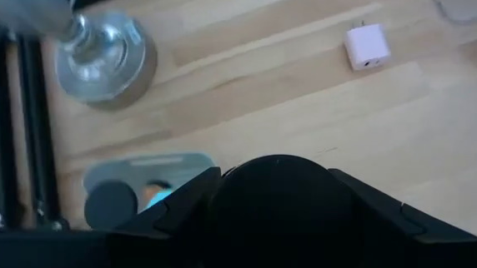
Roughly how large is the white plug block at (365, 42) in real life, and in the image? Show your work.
Actual span ≈ 5.0 cm
Endpoints: (361, 27), (373, 67)
Apparent span = √((373 - 361)² + (67 - 27)²) = 42 px
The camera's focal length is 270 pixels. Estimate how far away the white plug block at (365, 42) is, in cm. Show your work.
Distance from the camera = focal length × actual span / apparent span = 270 × 5.0 / 42 = 32.1 cm
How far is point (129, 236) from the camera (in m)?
0.04
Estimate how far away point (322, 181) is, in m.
0.08
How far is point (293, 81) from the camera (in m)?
0.34
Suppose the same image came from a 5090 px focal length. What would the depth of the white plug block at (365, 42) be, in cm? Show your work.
Distance from the camera = focal length × actual span / apparent span = 5090 × 5.0 / 42 = 606.0 cm
